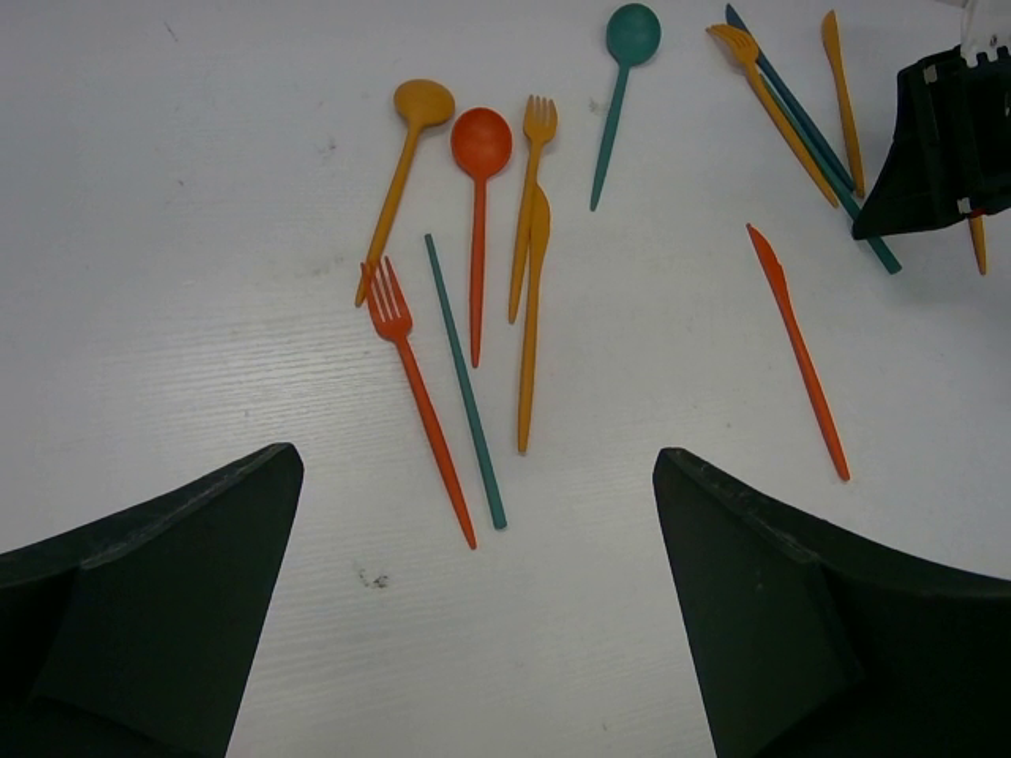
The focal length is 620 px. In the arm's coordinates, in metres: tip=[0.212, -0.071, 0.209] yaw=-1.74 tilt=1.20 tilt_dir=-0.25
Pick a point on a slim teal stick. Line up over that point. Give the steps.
Slim teal stick: at (462, 381)
Going straight down, the gripper lands at: (422, 529)
Error right in the picture ≈ 0.020 m
Error up in the picture ≈ 0.086 m
Picture right, in the arm's axes = (cos(yaw), sin(yaw)) = (cos(-1.74), sin(-1.74)) = (-0.168, -0.986)
Picture up, in the arm's axes = (-sin(yaw), cos(yaw)) = (0.986, -0.168)
Move = error right * picture right + error up * picture up = 0.020 * (-0.168, -0.986) + 0.086 * (0.986, -0.168) = (0.081, -0.034) m
New position = tip + move = (0.212, -0.071) + (0.081, -0.034) = (0.293, -0.105) m
Length of the move = sqrt(0.081^2 + (-0.034)^2) = 0.088 m
Lined up before moving (within 0.02 m)? 0.088 >= 0.02, so no
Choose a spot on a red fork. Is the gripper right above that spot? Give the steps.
Red fork: at (390, 302)
Going straight down, the gripper lands at: (422, 529)
Error right in the picture ≈ -0.025 m
Error up in the picture ≈ 0.133 m
Picture right, in the arm's axes = (cos(yaw), sin(yaw)) = (cos(-1.74), sin(-1.74)) = (-0.168, -0.986)
Picture up, in the arm's axes = (-sin(yaw), cos(yaw)) = (0.986, -0.168)
Move = error right * picture right + error up * picture up = -0.025 * (-0.168, -0.986) + 0.133 * (0.986, -0.168) = (0.135, 0.002) m
New position = tip + move = (0.212, -0.071) + (0.135, 0.002) = (0.347, -0.069) m
Length of the move = sqrt(0.135^2 + 0.002^2) = 0.135 m
Lined up (within 0.02 m)? 0.135 >= 0.02, so no
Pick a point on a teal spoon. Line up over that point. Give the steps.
Teal spoon: at (632, 32)
Going straight down, the gripper lands at: (422, 529)
Error right in the picture ≈ 0.137 m
Error up in the picture ≈ 0.356 m
Picture right, in the arm's axes = (cos(yaw), sin(yaw)) = (cos(-1.74), sin(-1.74)) = (-0.168, -0.986)
Picture up, in the arm's axes = (-sin(yaw), cos(yaw)) = (0.986, -0.168)
Move = error right * picture right + error up * picture up = 0.137 * (-0.168, -0.986) + 0.356 * (0.986, -0.168) = (0.328, -0.195) m
New position = tip + move = (0.212, -0.071) + (0.328, -0.195) = (0.540, -0.266) m
Length of the move = sqrt(0.328^2 + (-0.195)^2) = 0.382 m
Lined up before moving (within 0.02 m)? 0.382 >= 0.02, so no
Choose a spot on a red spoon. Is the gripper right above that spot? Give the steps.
Red spoon: at (482, 141)
Going straight down, the gripper lands at: (422, 529)
Error right in the picture ≈ 0.027 m
Error up in the picture ≈ 0.245 m
Picture right, in the arm's axes = (cos(yaw), sin(yaw)) = (cos(-1.74), sin(-1.74)) = (-0.168, -0.986)
Picture up, in the arm's axes = (-sin(yaw), cos(yaw)) = (0.986, -0.168)
Move = error right * picture right + error up * picture up = 0.027 * (-0.168, -0.986) + 0.245 * (0.986, -0.168) = (0.237, -0.068) m
New position = tip + move = (0.212, -0.071) + (0.237, -0.068) = (0.449, -0.139) m
Length of the move = sqrt(0.237^2 + (-0.068)^2) = 0.247 m
Lined up (within 0.02 m)? 0.247 >= 0.02, so no
